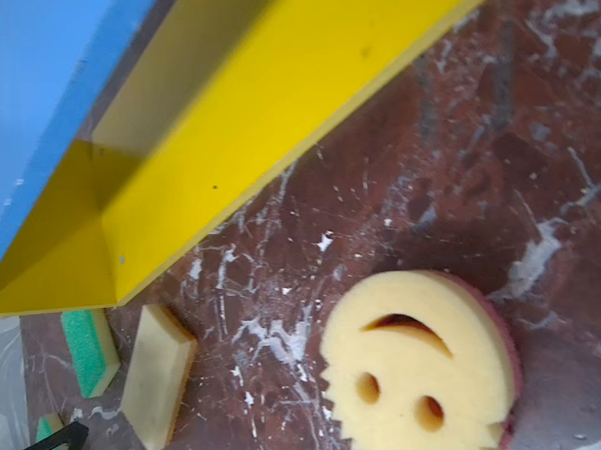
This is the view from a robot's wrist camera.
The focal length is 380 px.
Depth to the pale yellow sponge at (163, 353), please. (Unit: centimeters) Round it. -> 35 cm
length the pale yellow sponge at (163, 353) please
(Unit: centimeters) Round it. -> 12 cm
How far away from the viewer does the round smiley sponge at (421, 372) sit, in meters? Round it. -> 0.18 m
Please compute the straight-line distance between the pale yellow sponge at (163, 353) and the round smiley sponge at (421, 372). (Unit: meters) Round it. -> 0.26 m
